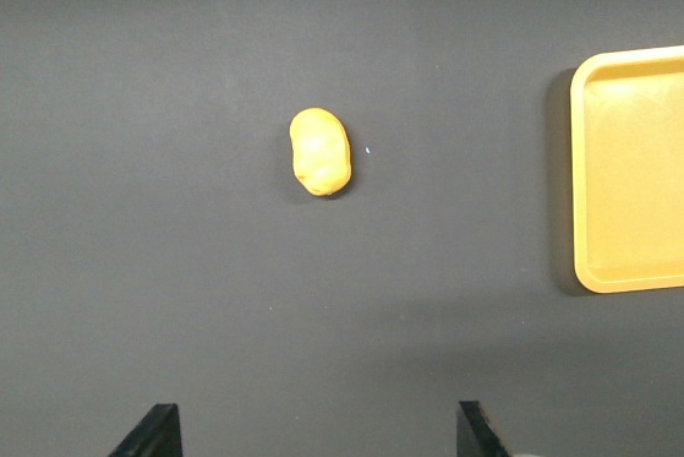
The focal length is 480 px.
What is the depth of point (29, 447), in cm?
60.5
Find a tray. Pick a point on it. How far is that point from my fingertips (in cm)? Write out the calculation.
Where the fingertips would meet: pixel (320, 433), depth ≈ 16.4 cm
Tray: pixel (655, 110), depth ≈ 53.1 cm
Ahead = object depth - fingertip depth = 53.1 - 16.4 = 36.7 cm
Right of the fingertips ≈ 35.5 cm
Down from the fingertips ≈ -22.4 cm
Total distance = √(ahead² + right² + down²) = √(36.7² + 35.5² + (-22.4)²) = 55.8 cm
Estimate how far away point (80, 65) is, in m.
0.532
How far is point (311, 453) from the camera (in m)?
0.602
